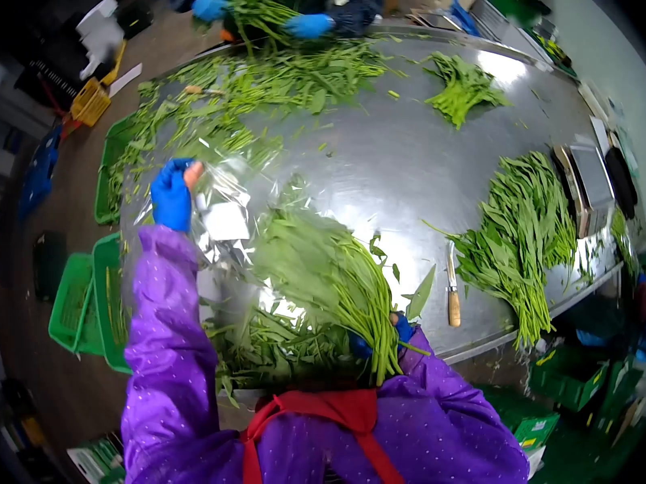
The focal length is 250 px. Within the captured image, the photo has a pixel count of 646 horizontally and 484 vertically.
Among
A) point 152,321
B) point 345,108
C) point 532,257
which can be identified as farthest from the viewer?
point 345,108

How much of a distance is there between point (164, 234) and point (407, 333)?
408 mm

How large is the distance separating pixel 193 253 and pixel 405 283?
439 millimetres

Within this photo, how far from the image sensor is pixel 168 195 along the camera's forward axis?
11.11 inches

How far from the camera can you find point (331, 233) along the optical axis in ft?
1.16

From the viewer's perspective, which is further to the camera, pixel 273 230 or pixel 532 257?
pixel 532 257

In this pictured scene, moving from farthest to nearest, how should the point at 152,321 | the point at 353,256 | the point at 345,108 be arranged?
1. the point at 345,108
2. the point at 353,256
3. the point at 152,321

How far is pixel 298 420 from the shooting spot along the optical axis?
0.794 ft

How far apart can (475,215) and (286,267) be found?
49.8 cm

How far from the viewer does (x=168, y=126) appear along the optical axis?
61.5 cm

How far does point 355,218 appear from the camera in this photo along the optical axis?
1.848 ft

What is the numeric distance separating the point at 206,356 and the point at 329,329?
10.71 inches

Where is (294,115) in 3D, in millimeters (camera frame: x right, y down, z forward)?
(-74, -343, 607)

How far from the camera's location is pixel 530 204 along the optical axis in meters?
0.49

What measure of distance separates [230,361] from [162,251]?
1.108ft

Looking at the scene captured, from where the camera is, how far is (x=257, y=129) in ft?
2.00

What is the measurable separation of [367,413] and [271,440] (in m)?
0.13

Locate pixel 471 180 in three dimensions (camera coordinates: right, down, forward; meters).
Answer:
(0.400, -0.165, 0.568)

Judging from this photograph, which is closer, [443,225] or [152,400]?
[152,400]

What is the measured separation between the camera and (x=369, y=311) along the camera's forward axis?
0.36m

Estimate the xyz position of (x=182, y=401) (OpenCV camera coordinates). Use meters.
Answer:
(-0.169, 0.196, 0.221)

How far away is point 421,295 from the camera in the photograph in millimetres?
535

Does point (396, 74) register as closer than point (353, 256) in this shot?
No
